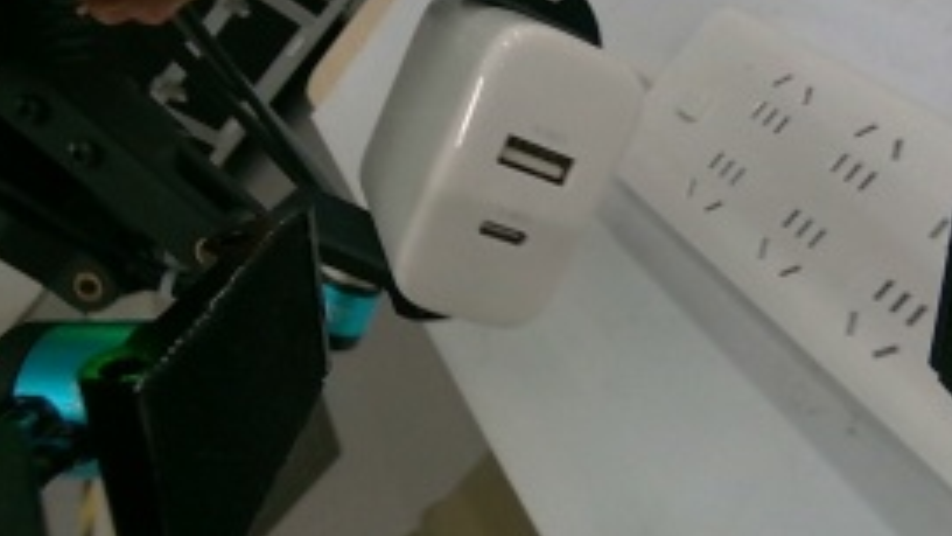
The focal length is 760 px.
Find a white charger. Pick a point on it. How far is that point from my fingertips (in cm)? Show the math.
Where the fingertips would meet: at (608, 243), depth ~ 11.2 cm
White charger: at (505, 124), depth ~ 11.2 cm
Ahead = object depth - fingertip depth = 11.2 - 11.2 = 0.0 cm
Right of the fingertips ~ -1.5 cm
Down from the fingertips ~ -1.7 cm
Straight-line distance = sqrt(ahead**2 + right**2 + down**2) = sqrt(0.0**2 + (-1.5)**2 + (-1.7)**2) = 2.3 cm
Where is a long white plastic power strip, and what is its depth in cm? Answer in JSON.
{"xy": [803, 173], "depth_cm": 27.0}
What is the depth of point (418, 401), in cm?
130.5
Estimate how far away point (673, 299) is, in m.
0.318
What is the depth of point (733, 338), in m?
0.293
